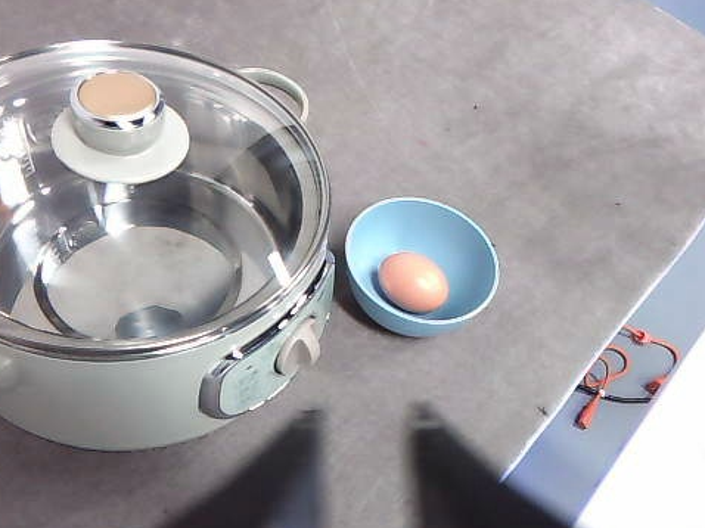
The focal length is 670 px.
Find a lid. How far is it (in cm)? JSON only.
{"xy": [105, 214], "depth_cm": 47.2}
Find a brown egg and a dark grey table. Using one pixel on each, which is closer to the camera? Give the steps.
Brown egg: pixel (415, 280), depth: about 50.1 cm
Dark grey table: pixel (502, 70), depth: about 74.0 cm
Depths: 50.1 < 74.0
Closer to the camera: brown egg
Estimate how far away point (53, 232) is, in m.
0.449
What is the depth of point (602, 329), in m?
0.556
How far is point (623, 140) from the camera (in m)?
0.705
